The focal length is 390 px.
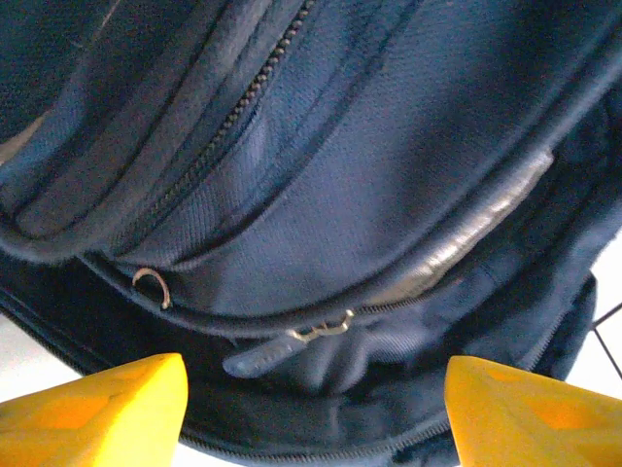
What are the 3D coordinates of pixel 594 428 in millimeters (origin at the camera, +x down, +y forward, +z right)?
(32, 64, 48)

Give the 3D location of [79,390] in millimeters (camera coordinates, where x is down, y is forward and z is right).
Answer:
(30, 73, -44)

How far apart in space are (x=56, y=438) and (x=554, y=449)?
75mm

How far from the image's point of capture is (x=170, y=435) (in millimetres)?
85

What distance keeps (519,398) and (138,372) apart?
76 mm

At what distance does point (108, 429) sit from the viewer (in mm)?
61

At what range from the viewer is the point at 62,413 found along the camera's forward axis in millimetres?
71

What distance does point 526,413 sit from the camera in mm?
65

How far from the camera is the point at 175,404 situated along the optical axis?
0.288 feet

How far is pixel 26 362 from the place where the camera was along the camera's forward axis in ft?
0.594

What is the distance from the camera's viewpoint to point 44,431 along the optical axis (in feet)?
0.198

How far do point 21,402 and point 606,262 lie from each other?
0.378 meters

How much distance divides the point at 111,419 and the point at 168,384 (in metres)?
0.020

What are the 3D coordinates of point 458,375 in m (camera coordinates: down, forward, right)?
(0.032, 0.087, 0.034)

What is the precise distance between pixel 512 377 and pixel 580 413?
0.012 meters

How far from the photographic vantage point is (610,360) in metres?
0.281

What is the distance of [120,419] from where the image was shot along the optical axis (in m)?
0.064
